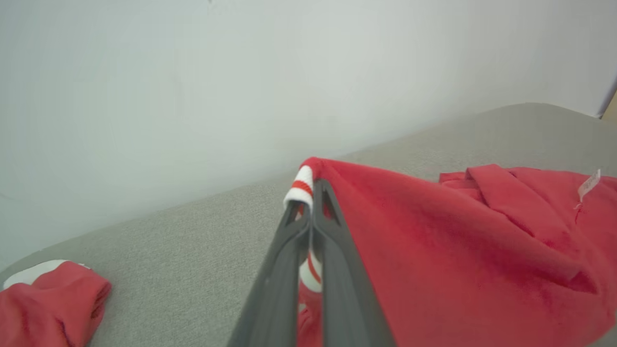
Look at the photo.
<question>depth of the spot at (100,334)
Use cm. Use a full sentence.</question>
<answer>The camera sees the spot at (100,334) at a depth of 20.6 cm.</answer>
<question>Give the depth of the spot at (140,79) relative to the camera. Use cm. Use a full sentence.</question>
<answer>The z-distance from the camera to the spot at (140,79) is 38.4 cm.</answer>
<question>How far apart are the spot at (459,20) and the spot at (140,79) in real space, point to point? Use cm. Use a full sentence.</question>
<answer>A string stretched from the spot at (459,20) to the spot at (140,79) would measure 63.8 cm.</answer>
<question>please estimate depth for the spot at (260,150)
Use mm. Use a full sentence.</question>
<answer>The spot at (260,150) has a depth from the camera of 511 mm.</answer>
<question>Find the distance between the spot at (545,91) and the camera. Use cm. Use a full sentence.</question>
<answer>The distance from the camera to the spot at (545,91) is 77.2 cm.</answer>
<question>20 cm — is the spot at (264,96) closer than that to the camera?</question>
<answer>no</answer>
